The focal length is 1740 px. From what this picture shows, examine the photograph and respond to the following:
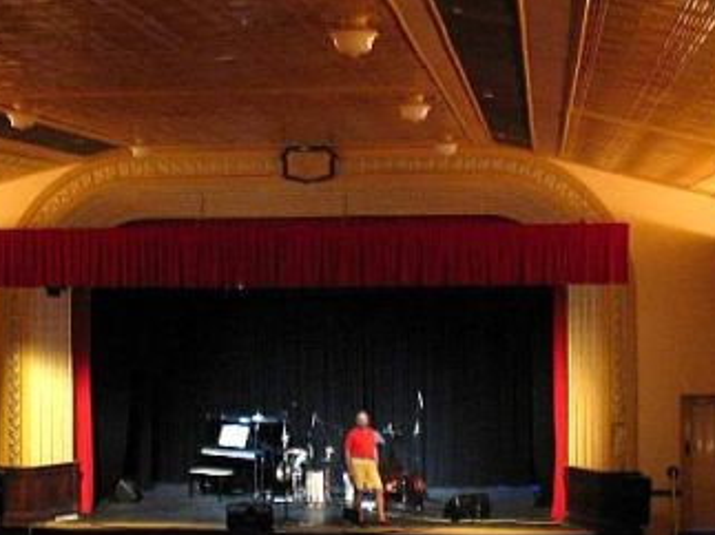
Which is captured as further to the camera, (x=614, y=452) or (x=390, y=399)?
(x=390, y=399)

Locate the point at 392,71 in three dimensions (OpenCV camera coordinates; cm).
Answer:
(29, -161, 1436)

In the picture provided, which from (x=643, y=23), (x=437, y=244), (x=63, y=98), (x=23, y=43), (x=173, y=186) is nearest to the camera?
(x=643, y=23)

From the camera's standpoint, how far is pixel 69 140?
19.9 m

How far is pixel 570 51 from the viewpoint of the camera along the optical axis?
11588 millimetres

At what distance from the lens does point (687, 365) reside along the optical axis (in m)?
22.4

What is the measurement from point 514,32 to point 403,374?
1582cm

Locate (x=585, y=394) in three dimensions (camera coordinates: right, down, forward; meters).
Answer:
(2.91, 1.63, 22.47)

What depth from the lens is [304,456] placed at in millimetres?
25158

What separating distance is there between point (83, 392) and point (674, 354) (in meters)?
7.84

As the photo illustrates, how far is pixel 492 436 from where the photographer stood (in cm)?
2653

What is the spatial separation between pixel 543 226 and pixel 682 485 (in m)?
4.92

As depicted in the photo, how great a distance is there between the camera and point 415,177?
2273 centimetres

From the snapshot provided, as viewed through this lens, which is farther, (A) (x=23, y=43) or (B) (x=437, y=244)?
(B) (x=437, y=244)

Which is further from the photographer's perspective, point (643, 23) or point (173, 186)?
point (173, 186)

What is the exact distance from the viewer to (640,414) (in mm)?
22465

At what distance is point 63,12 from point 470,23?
2.62 meters

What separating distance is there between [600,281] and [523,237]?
97 cm

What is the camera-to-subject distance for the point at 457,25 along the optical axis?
453 inches

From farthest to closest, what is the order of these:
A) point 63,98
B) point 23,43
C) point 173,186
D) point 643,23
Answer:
point 173,186 > point 63,98 > point 23,43 > point 643,23

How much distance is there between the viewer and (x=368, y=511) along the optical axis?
22.9 meters

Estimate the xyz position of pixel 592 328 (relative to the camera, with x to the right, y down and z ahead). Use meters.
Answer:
(3.00, 0.78, 22.49)

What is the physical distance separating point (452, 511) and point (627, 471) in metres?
2.25
